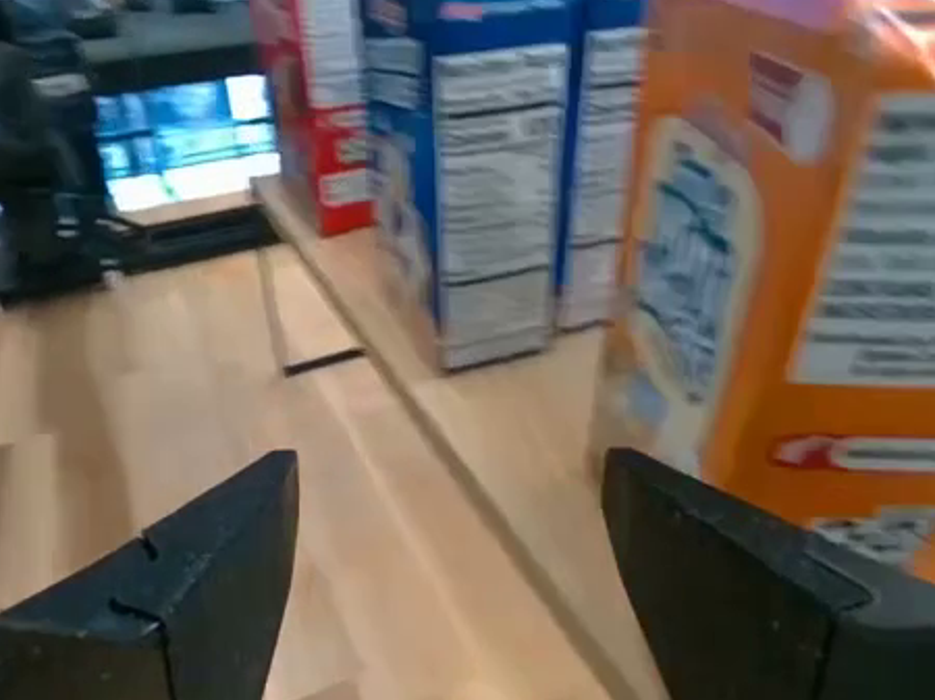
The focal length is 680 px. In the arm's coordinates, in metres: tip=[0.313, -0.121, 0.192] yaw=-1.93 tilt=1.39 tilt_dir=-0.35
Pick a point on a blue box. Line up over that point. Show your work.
Blue box: at (611, 36)
Spot straight below the gripper: below the picture
Offset right in the picture: about 0.052 m
Offset up in the picture: about 0.121 m
Picture right, in the arm's axes = (cos(yaw), sin(yaw)) = (cos(-1.93), sin(-1.93)) = (-0.352, -0.936)
Picture up, in the arm's axes = (-sin(yaw), cos(yaw)) = (0.936, -0.352)
Move = offset right * picture right + offset up * picture up = 0.052 * (-0.352, -0.936) + 0.121 * (0.936, -0.352) = (0.095, -0.091) m
Goal = tip + move = (0.313, -0.121) + (0.095, -0.091) = (0.408, -0.212) m
Length of the move = sqrt(0.095^2 + (-0.091)^2) = 0.132 m
Lined up before the move (within 0.02 m)? 0.132 >= 0.02, so no
